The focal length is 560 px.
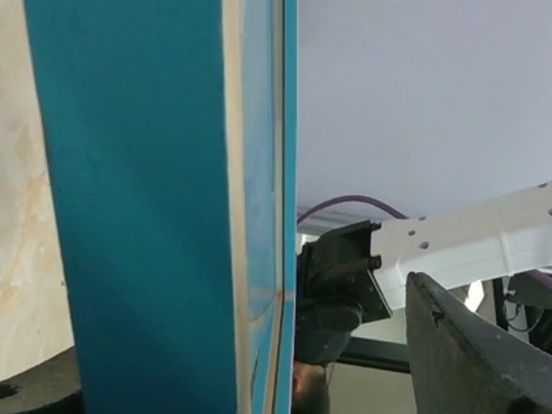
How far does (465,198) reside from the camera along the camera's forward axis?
0.852m

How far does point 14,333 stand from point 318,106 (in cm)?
64.0

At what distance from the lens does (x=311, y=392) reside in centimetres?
48.5

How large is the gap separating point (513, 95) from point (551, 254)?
1.155ft

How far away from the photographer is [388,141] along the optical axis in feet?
2.599

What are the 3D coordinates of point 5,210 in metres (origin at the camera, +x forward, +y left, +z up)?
(0.150, 0.070, -0.001)

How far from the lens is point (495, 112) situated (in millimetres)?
732

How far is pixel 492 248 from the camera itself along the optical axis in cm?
43.4

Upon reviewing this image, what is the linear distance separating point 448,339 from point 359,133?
27.89 inches

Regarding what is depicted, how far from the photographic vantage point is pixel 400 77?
28.17 inches

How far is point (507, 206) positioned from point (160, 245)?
1.415 feet

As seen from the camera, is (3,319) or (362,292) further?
(362,292)

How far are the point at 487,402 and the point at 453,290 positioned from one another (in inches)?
17.70

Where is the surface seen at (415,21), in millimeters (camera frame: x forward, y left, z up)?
(657, -166, 219)

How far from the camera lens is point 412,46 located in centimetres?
68.0

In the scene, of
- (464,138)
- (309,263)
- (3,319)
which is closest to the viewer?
(3,319)

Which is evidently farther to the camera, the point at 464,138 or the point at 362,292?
the point at 464,138

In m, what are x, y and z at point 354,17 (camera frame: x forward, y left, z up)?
(0.663, -0.094, 0.224)

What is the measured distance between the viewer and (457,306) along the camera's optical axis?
0.372 feet

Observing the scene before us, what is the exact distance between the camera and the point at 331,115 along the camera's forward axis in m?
0.775

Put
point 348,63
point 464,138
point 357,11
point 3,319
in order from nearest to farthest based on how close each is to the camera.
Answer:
point 3,319 < point 357,11 < point 348,63 < point 464,138

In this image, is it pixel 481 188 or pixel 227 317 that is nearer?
pixel 227 317

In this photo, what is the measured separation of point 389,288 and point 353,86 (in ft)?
1.142
